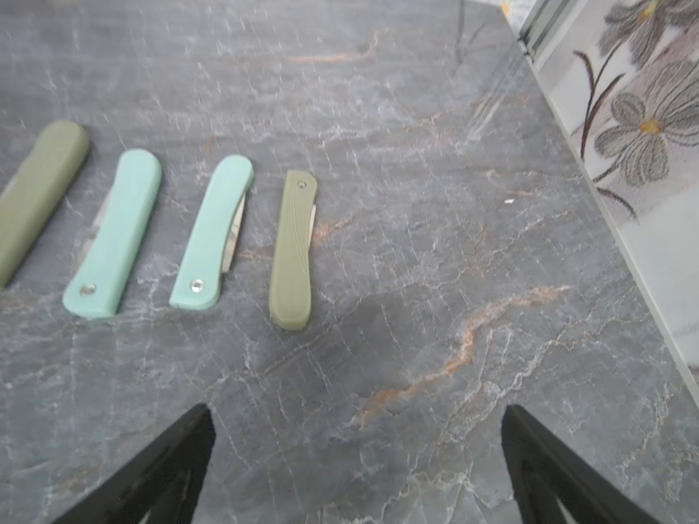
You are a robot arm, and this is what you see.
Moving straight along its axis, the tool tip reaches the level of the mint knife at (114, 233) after 8.7cm.
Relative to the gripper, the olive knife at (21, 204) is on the left.
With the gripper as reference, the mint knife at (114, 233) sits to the left.
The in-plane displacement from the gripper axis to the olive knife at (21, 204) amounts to 18.8cm left and 3.7cm up.
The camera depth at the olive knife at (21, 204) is 16.5cm.
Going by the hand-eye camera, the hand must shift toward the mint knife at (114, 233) up.
